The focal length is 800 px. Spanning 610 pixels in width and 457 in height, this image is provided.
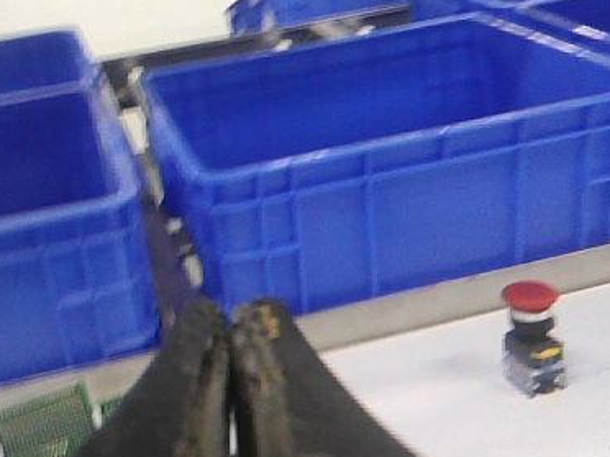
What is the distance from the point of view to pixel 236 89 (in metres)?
0.908

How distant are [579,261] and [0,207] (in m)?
0.599

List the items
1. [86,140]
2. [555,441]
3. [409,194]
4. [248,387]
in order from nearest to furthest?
[248,387]
[555,441]
[409,194]
[86,140]

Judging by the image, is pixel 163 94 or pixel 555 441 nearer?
pixel 555 441

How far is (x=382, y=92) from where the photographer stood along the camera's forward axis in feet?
3.183

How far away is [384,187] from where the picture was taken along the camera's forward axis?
2.199 feet

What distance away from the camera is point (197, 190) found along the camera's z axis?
0.637 metres

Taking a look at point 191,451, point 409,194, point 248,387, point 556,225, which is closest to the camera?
point 191,451

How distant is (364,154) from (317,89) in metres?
0.314

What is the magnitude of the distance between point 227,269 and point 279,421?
576 mm

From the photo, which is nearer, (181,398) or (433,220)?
(181,398)

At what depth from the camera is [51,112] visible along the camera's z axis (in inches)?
33.26

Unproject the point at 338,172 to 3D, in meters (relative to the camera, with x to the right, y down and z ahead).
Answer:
(0.027, -0.045, 0.647)

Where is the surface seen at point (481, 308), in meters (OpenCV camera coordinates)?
(0.155, 0.070, 0.741)

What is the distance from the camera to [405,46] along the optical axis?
95.8 centimetres

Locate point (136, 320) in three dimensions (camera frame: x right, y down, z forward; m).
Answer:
(-0.136, 0.075, 0.650)

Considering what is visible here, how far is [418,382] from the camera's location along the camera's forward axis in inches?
25.49

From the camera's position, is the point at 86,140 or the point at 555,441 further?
the point at 86,140

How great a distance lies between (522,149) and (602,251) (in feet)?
0.450

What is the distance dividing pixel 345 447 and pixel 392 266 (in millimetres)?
635

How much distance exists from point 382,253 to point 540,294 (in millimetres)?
144

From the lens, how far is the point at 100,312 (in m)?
0.633

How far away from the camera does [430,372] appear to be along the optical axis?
0.658m
